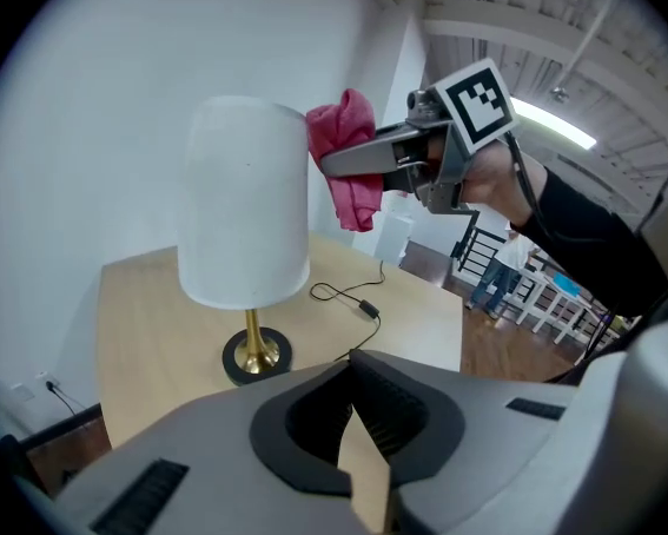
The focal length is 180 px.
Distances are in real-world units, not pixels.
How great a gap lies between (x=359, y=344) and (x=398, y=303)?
0.24m

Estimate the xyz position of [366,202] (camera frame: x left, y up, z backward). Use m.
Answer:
(-0.035, 0.070, -0.179)

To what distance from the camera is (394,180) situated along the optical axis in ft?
0.65

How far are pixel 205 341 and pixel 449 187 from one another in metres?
0.49

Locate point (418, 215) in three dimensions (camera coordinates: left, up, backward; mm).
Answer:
(-2196, 1371, -4199)

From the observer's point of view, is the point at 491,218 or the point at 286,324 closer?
the point at 286,324

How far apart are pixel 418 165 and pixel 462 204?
0.07 m

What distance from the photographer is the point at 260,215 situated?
0.14m

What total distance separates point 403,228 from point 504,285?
1.84 meters

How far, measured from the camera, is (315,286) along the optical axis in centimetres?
57.2

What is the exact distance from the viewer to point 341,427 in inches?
3.47

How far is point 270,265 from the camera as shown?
0.16 meters

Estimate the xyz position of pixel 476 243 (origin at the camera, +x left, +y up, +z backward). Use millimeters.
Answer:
(-2667, 448, -2725)

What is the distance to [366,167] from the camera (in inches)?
6.16

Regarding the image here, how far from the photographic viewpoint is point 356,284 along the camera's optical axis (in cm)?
63.0

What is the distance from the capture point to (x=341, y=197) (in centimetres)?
18.0

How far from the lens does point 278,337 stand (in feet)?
1.15

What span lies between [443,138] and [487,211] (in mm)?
5021

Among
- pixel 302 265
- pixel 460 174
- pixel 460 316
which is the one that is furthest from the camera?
pixel 460 316

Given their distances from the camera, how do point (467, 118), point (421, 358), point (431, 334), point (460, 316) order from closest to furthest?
point (467, 118) < point (421, 358) < point (431, 334) < point (460, 316)

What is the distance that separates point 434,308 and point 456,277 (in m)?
3.06

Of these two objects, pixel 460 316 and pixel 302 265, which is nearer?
pixel 302 265

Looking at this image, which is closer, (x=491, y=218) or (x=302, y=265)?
(x=302, y=265)
